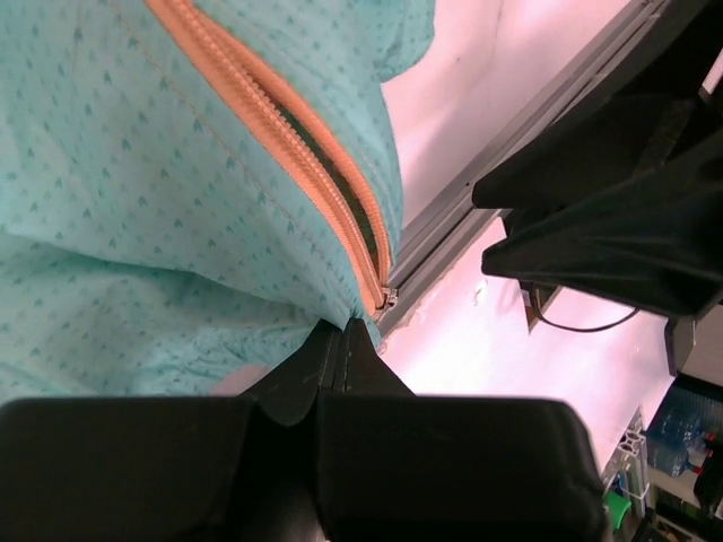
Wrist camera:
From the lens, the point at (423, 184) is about 264 mm away.
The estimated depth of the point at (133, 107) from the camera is 100 mm.
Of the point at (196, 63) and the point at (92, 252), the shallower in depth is the point at (196, 63).
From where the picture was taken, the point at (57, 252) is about 137 mm away.
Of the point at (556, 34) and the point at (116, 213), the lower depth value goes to the point at (116, 213).
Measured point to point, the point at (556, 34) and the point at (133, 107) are 320 mm apart.
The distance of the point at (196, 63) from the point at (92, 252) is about 71 mm.
